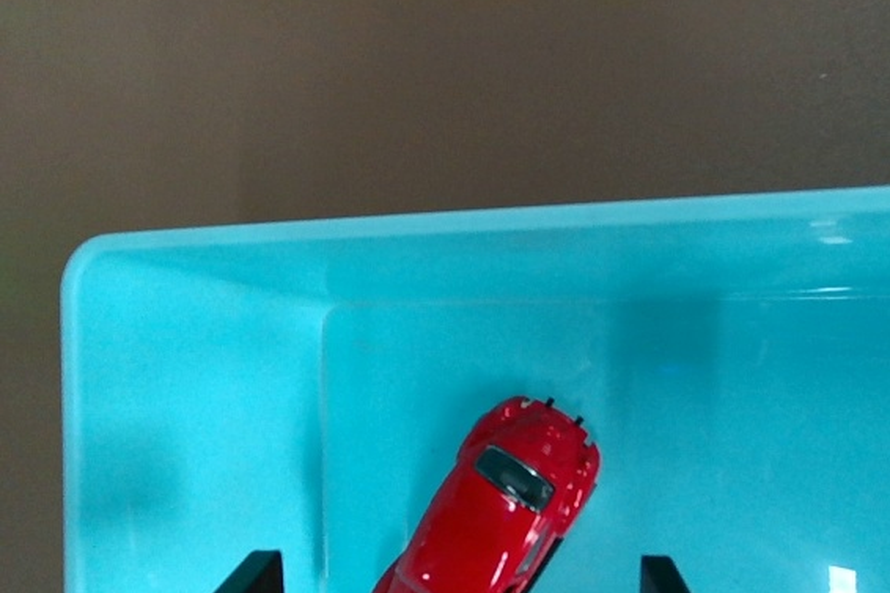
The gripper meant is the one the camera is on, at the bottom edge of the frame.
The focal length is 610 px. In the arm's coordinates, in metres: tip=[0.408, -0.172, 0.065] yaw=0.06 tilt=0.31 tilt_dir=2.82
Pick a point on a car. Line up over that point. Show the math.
Car: pixel (500, 513)
Spot straight below the gripper: (493, 541)
Gap right in the picture: about 0.001 m
Gap up in the picture: about 0.008 m
Picture right, in the arm's axes = (cos(yaw), sin(yaw)) = (cos(0.06), sin(0.06)) = (0.998, 0.060)
Picture up, in the arm's axes = (-sin(yaw), cos(yaw)) = (-0.060, 0.998)
Move = gap right * picture right + gap up * picture up = 0.001 * (0.998, 0.060) + 0.008 * (-0.060, 0.998) = (0.001, 0.008) m
Target = tip + move = (0.408, -0.172) + (0.001, 0.008) = (0.409, -0.164) m
Distance to move = sqrt(0.001^2 + 0.008^2) = 0.008 m
Already lined up (within 0.02 m)? 0.008 < 0.02, so yes
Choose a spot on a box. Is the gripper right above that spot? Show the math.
Box: pixel (780, 364)
Spot straight below the gripper: (493, 541)
Gap right in the picture: about 0.087 m
Gap up in the picture: about 0.053 m
Picture right, in the arm's axes = (cos(yaw), sin(yaw)) = (cos(0.06), sin(0.06)) = (0.998, 0.060)
Picture up, in the arm's axes = (-sin(yaw), cos(yaw)) = (-0.060, 0.998)
Move = gap right * picture right + gap up * picture up = 0.087 * (0.998, 0.060) + 0.053 * (-0.060, 0.998) = (0.084, 0.058) m
Target = tip + move = (0.408, -0.172) + (0.084, 0.058) = (0.492, -0.114) m
Distance to move = sqrt(0.084^2 + 0.058^2) = 0.102 m
Lined up (within 0.02 m)? 0.102 >= 0.02, so no
